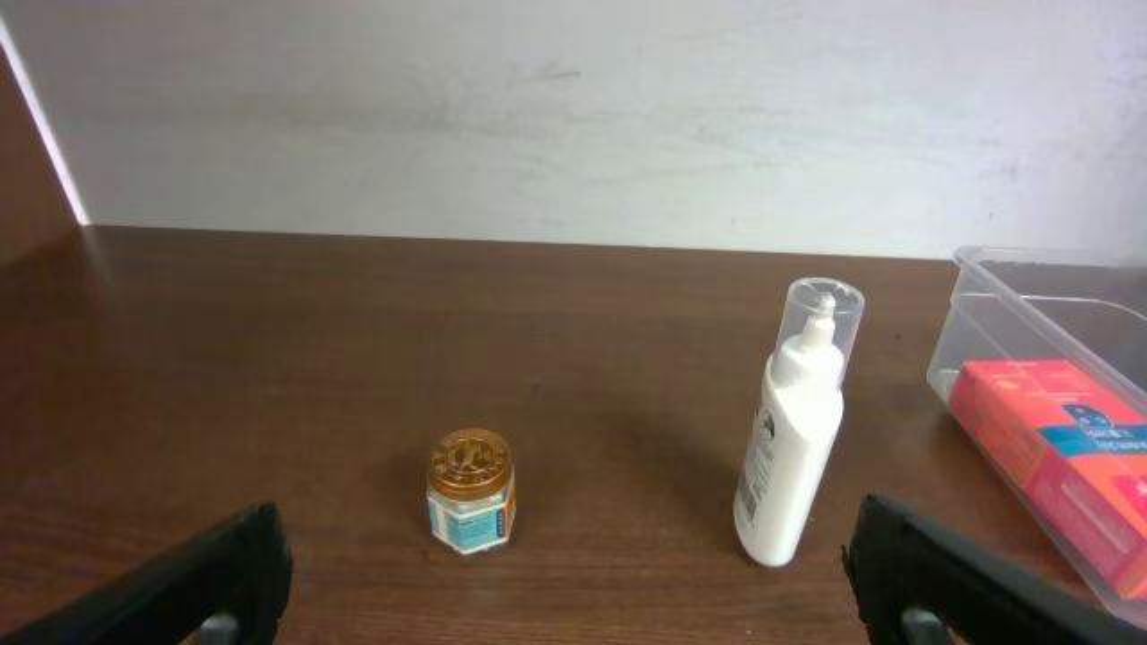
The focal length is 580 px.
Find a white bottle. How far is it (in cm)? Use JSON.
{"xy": [802, 404], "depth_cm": 23.9}
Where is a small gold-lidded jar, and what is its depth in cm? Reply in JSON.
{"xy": [472, 500], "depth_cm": 26.6}
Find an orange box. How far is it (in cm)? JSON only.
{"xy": [1061, 432], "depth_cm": 30.0}
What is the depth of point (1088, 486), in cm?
27.7
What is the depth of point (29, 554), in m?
0.285
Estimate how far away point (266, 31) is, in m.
0.546
